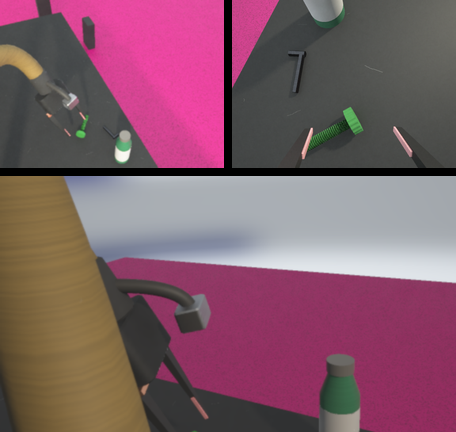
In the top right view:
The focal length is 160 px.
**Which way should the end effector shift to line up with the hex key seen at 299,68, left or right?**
left

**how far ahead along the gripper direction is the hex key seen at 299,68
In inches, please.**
roughly 3.3 in

